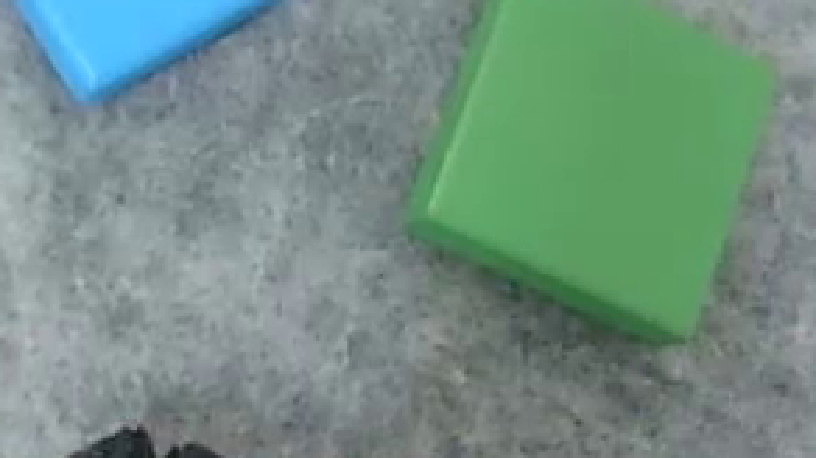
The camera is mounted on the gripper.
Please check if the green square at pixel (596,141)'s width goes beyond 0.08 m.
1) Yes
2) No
2) No
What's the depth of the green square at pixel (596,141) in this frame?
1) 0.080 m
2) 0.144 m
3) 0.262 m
2) 0.144 m
